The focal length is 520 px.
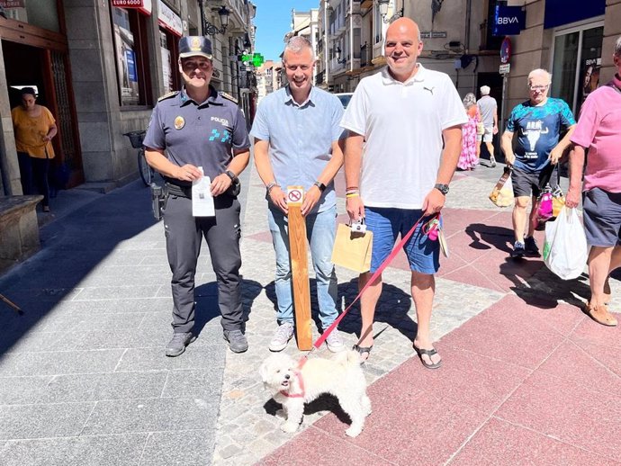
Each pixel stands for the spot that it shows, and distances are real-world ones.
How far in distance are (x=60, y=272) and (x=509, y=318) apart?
4427 millimetres

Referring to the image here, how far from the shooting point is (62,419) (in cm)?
288

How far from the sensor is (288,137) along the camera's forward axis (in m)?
3.45

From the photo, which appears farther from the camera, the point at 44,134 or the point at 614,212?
the point at 44,134

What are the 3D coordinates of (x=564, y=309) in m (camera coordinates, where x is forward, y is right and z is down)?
(4.29, 2.11, 0.63)

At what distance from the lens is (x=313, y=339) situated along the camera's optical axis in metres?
3.79

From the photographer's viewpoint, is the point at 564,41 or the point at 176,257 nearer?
the point at 176,257

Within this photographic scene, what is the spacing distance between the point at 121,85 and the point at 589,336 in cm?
1086

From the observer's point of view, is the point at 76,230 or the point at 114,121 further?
the point at 114,121

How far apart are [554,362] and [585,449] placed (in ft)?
3.03

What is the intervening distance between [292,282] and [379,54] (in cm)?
3106

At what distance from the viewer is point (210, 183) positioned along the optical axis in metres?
3.38

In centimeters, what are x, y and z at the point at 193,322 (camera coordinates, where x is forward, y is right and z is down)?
(374, -85, 65)

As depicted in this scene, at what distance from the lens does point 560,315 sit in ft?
13.7

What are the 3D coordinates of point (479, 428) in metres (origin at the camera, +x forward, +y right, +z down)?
(2.72, 0.89, 1.03)

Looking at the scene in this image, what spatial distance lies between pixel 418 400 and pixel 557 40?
13271 mm

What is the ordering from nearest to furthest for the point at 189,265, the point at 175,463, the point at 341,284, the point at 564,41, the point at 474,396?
the point at 175,463 → the point at 474,396 → the point at 189,265 → the point at 341,284 → the point at 564,41

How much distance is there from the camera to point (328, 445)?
103 inches

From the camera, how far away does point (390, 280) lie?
5066 millimetres

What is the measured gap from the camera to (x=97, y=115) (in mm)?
10258

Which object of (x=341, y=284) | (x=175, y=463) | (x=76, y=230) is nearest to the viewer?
(x=175, y=463)

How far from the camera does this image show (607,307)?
420 cm

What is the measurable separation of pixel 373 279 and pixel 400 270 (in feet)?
7.07
